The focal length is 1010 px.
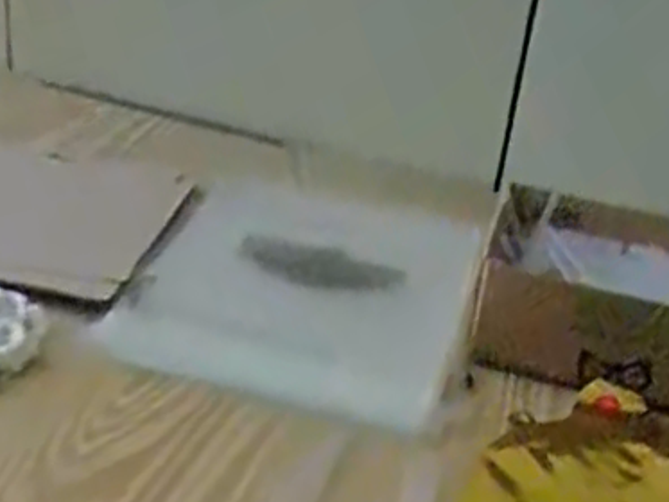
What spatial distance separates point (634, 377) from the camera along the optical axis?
2.004 ft

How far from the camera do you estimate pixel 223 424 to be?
56.2 centimetres

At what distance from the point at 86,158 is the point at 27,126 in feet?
0.38

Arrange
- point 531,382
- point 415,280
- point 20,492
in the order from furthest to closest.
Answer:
point 415,280
point 531,382
point 20,492

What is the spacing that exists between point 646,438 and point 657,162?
0.34m

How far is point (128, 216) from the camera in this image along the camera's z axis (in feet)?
2.93

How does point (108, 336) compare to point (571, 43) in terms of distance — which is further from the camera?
point (571, 43)

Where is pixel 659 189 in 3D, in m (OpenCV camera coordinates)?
(0.280, -0.053, 0.862)

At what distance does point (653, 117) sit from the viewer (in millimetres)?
820

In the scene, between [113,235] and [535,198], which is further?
[113,235]

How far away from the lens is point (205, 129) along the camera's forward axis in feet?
2.88

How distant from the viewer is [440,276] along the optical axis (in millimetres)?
696

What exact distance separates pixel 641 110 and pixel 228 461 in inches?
18.56

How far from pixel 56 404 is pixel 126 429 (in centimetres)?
4.3

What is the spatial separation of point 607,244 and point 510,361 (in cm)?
13.6

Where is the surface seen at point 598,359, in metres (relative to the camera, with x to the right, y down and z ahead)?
(0.160, 0.065, 0.612)

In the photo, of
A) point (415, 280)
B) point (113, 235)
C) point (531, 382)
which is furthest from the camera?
point (113, 235)

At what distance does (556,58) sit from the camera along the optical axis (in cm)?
81.3

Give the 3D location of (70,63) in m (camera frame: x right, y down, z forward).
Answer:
(-0.256, -0.182, 0.970)

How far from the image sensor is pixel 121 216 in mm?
890

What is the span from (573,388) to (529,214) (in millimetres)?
148

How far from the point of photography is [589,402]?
23.74 inches

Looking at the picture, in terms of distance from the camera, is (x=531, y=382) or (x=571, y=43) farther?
(x=571, y=43)
